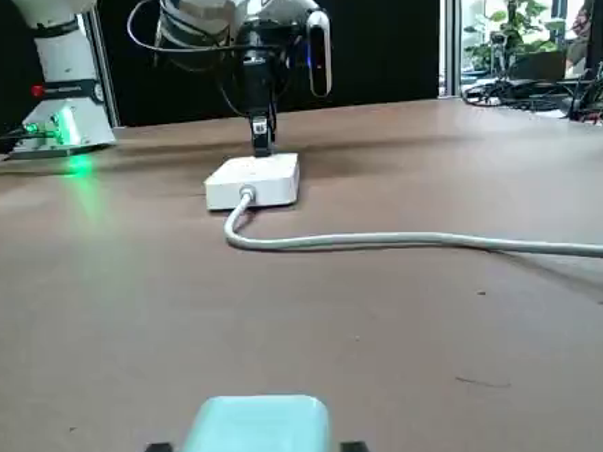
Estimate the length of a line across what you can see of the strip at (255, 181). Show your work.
Real size: about 8.8 cm
Edge pixels: (205, 186), (298, 178)
Apparent size = sqrt((298 - 205)^2 + (186 - 178)^2) = 93 px
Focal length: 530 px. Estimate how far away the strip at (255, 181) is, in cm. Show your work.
Distance = focal length * real size / apparent size = 530 * 8.8 / 93 = 50.2 cm
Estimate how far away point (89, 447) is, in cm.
18.9
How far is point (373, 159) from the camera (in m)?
0.73
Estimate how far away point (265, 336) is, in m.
0.26
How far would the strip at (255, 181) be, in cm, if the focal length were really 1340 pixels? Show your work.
Distance = focal length * real size / apparent size = 1340 * 8.8 / 93 = 126.8 cm
